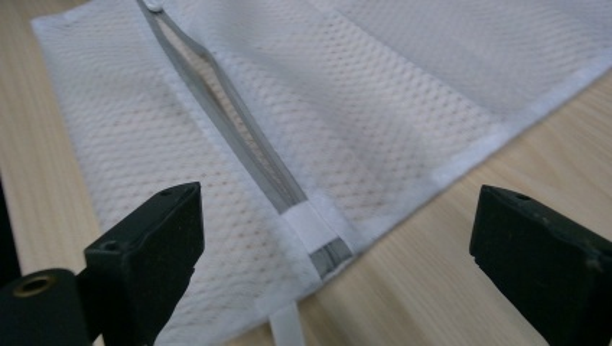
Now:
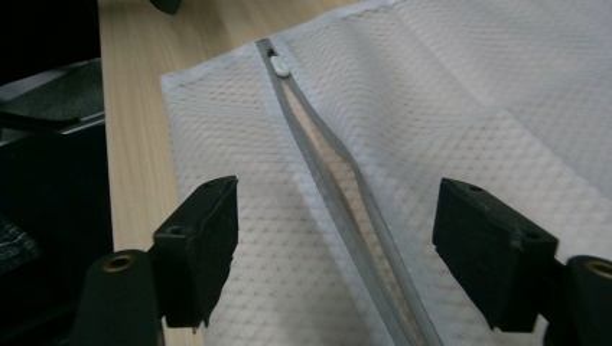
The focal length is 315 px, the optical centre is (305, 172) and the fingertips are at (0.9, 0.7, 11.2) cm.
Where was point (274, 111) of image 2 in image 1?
[148, 38]
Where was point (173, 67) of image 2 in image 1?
[45, 11]
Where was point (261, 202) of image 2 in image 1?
[135, 98]
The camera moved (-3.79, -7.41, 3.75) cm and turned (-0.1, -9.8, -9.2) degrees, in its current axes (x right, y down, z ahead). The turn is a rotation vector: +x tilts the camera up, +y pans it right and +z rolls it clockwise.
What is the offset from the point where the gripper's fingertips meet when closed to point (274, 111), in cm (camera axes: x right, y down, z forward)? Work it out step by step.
In image 1: (148, 38)
Lens distortion: small
Corrected for the turn = (148, 38) rotated by (0.1, 9.8, 9.2) degrees = (232, 28)
Shift in y = 28 - 111 = -83 px
Pixels from centre = 28 - 172 = -144 px
Depth = (focal length * move down - pixels from centre * move ahead) / shift = (315 * (-7.41) - (-144) * 3.75) / (-83) = (-2334.15 - (-540)) / (-83) = -1794.15 / (-83) = 21.6 cm
Right of the camera = (x - centre x) * depth / focal length = (274 - 305) * 21.6 / 315 = -2.1 cm
Down from the camera = (y - centre y) * depth / focal length = (111 - 172) * 21.6 / 315 = -4.2 cm
From the fingertips = (right, down, depth) - fingertips = (-2.1, -4.2, 21.6) - (0.9, 0.7, 11.2) = (-3.0, -4.9, 10.4) cm
If I closed now, would that point be between the fingertips? no
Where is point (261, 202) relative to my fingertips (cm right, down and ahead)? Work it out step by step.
In image 1: (135, 98)
Lens distortion: small
Corrected for the turn = (135, 98) rotated by (0.1, 9.8, 9.2) degrees = (212, 82)
Shift in y = 82 - 202 = -120 px
Pixels from centre = 82 - 172 = -90 px
Depth = (focal length * move down - pixels from centre * move ahead) / shift = (315 * (-7.41) - (-90) * 3.75) / (-120) = (-2334.15 - (-337.5)) / (-120) = -1996.65 / (-120) = 16.6 cm
Right of the camera = (x - centre x) * depth / focal length = (261 - 305) * 16.6 / 315 = -2.3 cm
Down from the camera = (y - centre y) * depth / focal length = (202 - 172) * 16.6 / 315 = 1.6 cm
From the fingertips = (right, down, depth) - fingertips = (-2.3, 1.6, 16.6) - (0.9, 0.7, 11.2) = (-3.2, 0.9, 5.4) cm
If I closed now, would that point be between the fingertips? no
